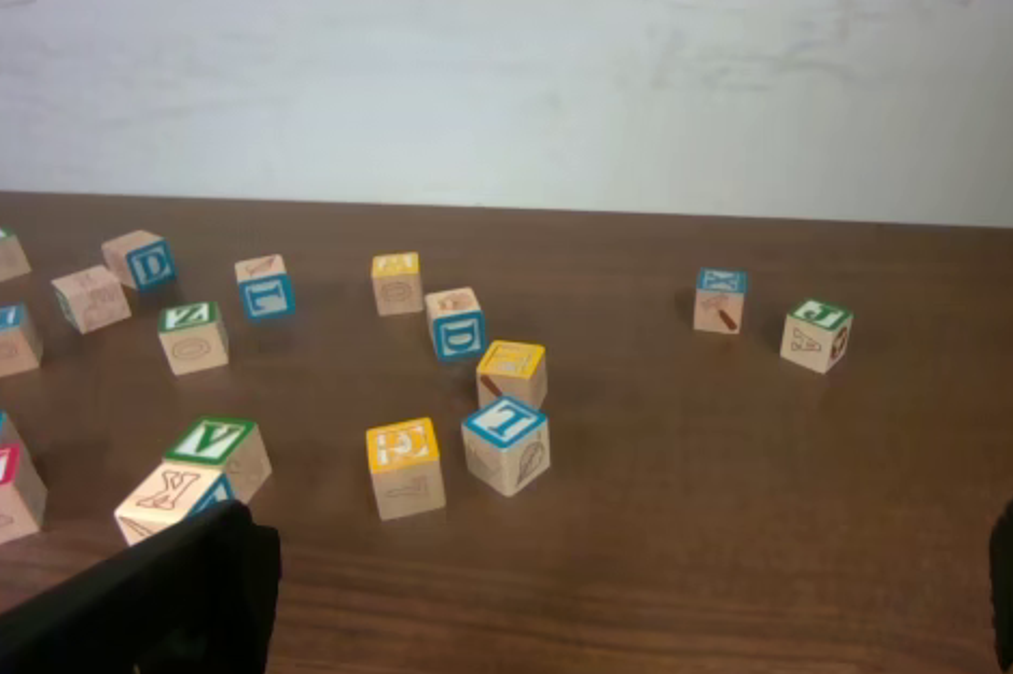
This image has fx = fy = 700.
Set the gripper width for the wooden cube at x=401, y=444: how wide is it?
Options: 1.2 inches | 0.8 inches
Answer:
1.2 inches
